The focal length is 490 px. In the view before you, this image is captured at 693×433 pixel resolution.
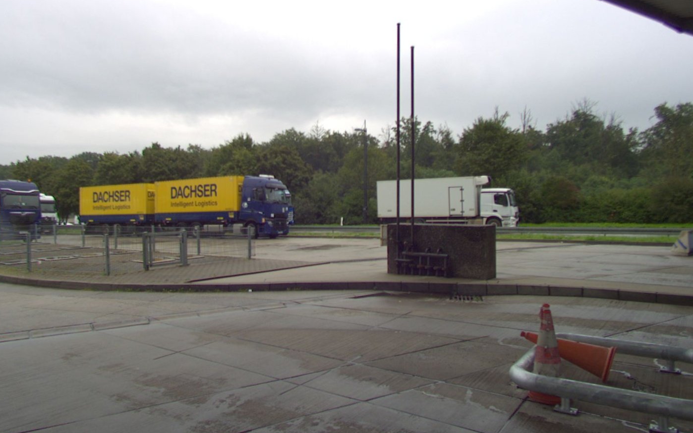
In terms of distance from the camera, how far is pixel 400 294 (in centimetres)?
939

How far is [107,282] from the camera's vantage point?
996cm

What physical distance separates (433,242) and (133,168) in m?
55.8

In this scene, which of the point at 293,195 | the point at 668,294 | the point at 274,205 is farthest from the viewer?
the point at 293,195

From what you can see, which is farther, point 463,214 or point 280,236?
point 463,214

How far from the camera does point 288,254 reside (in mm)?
18930

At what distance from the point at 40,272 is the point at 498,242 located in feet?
34.8

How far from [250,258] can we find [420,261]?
223 inches

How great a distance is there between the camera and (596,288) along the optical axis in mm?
8933

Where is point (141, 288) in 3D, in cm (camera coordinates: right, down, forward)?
(-407, 139, 943)

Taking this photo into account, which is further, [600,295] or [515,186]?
[515,186]

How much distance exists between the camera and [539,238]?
84.4 feet

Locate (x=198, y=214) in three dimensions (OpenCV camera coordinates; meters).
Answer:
(-9.96, -0.15, 32.38)

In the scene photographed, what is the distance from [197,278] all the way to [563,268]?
9.71 meters

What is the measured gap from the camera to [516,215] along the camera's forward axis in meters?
35.8

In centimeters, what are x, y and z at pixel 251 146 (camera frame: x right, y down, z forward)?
(-1100, -791, 5636)

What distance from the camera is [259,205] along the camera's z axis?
30.2 meters

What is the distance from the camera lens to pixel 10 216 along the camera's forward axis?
27.1m

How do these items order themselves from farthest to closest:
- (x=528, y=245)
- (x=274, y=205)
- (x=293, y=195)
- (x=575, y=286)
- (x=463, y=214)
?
1. (x=293, y=195)
2. (x=463, y=214)
3. (x=274, y=205)
4. (x=528, y=245)
5. (x=575, y=286)

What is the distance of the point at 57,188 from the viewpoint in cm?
6390

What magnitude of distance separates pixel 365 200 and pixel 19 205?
27.3 metres

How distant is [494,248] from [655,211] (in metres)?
35.8

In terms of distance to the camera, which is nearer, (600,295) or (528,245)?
(600,295)
